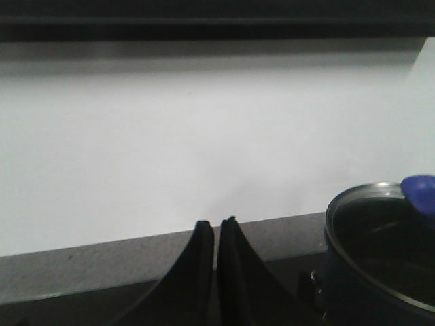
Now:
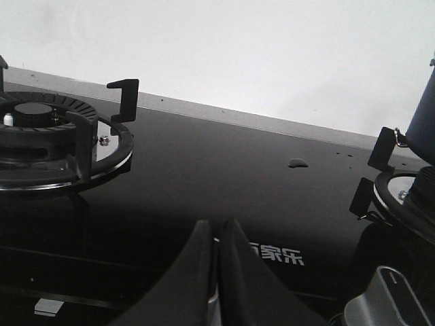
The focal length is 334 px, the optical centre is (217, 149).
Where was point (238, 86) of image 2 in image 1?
[151, 215]
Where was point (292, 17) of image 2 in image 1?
[186, 139]
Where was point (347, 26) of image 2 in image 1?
[243, 132]
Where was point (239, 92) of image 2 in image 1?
[153, 220]
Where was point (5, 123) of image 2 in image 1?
out of view
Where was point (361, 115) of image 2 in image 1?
[281, 202]
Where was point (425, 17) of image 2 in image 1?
[314, 105]
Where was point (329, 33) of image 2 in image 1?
[228, 143]
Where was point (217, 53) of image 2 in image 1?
[117, 192]
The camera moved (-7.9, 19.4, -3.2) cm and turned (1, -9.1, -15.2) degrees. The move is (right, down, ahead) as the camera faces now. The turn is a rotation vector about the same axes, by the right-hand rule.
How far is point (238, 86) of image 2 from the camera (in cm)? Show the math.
Same point in image 1: (151, 215)
Lens distortion: small
Without the rotation = (151, 215) rotated by (-1, 9.1, 15.2) degrees = (189, 207)
Disparity in y = 207 - 86 = 121 px
Pixels from centre = 207 - 149 = 58 px
Depth = (focal length * move down - pixels from centre * move ahead) / disparity = (334 * 19.4 - 58 * (-3.2)) / 121 = (6479.6 - (-185.6)) / 121 = 6665.2 / 121 = 55.1 cm
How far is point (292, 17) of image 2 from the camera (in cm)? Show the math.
Same point in image 1: (186, 139)
Lens distortion: small
Without the rotation = (186, 139) rotated by (-1, 9.1, 15.2) degrees = (241, 144)
Disparity in y = 144 - 17 = 127 px
Pixels from centre = 144 - 149 = -5 px
Depth = (focal length * move down - pixels from centre * move ahead) / disparity = (334 * 19.4 - (-5) * (-3.2)) / 127 = (6479.6 - 16) / 127 = 6463.6 / 127 = 50.9 cm
